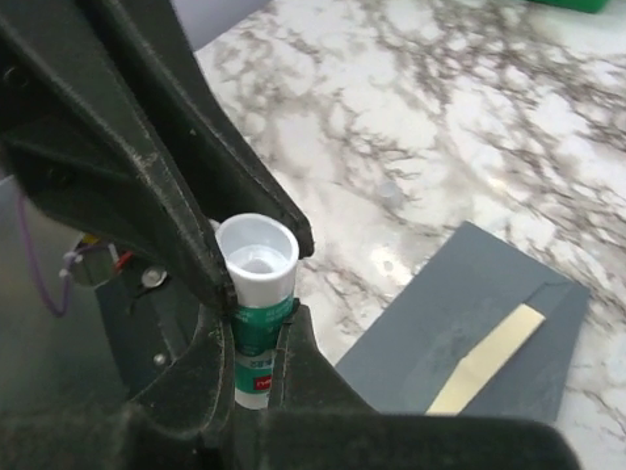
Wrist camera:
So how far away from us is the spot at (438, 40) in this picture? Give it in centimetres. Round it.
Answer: 63
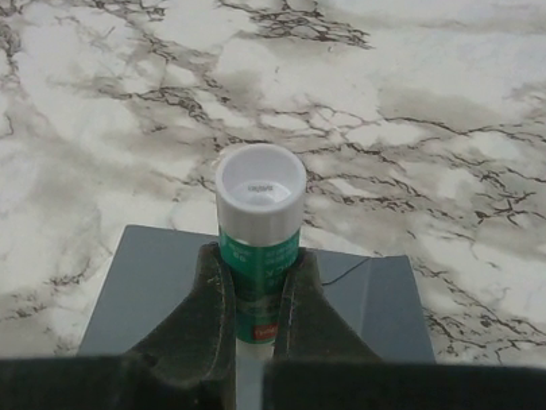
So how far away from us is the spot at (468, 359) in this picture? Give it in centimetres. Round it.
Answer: 19
